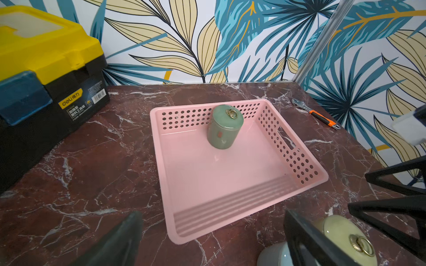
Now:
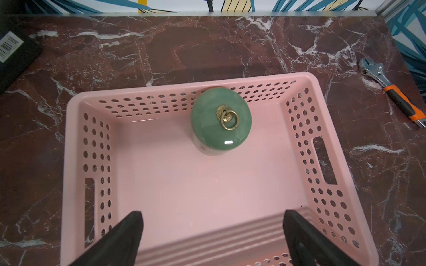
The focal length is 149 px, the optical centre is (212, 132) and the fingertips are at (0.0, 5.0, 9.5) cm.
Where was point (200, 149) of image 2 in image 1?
[215, 143]
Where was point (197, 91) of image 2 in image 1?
[212, 108]
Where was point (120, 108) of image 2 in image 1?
[169, 120]
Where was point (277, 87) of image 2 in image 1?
[251, 108]
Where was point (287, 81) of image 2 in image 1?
[255, 103]
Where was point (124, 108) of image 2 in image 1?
[171, 120]
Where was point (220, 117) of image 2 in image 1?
[228, 113]
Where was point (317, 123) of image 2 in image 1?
[276, 120]
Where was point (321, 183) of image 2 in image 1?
[290, 152]
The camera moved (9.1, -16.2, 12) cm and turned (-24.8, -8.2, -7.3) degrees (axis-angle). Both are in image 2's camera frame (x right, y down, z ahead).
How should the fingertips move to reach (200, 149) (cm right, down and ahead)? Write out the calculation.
Same point in image 1: (215, 143)
Lens distortion: small
Without the rotation = (215, 143) rotated by (24.8, 8.2, 7.3) degrees = (241, 78)
Disparity in y = 78 - 149 = -71 px
Pixels from centre = 78 - 132 = -54 px
Depth = (focal length * move down - pixels from centre * move ahead) / disparity = (149 * (-16.2) - (-54) * 12) / (-71) = (-2413.8 - (-648)) / (-71) = -1765.8 / (-71) = 24.9 cm
Right of the camera = (x - centre x) * depth / focal length = (200 - 212) * 24.9 / 149 = -2.0 cm
Down from the camera = (y - centre y) * depth / focal length = (149 - 132) * 24.9 / 149 = 2.8 cm
Offset = (right, down, depth) - fingertips = (-2.0, 2.8, 24.9) - (0.0, 5.0, 9.5) = (-2.0, -2.2, 15.4) cm
Would the fingertips close on that exact spot? no
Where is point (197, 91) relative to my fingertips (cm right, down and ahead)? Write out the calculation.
Same point in image 1: (212, 108)
Lens distortion: small
Without the rotation = (212, 108) rotated by (24.8, 8.2, 7.3) degrees = (244, 33)
Disparity in y = 33 - 91 = -58 px
Pixels from centre = 33 - 132 = -99 px
Depth = (focal length * move down - pixels from centre * move ahead) / disparity = (149 * (-16.2) - (-99) * 12) / (-58) = (-2413.8 - (-1188)) / (-58) = -1225.8 / (-58) = 21.1 cm
Right of the camera: about -2.1 cm
Down from the camera: about -5.3 cm
Offset = (right, down, depth) - fingertips = (-2.1, -5.3, 21.1) - (0.0, 5.0, 9.5) = (-2.1, -10.3, 11.6) cm
Would the fingertips close on that exact spot? no
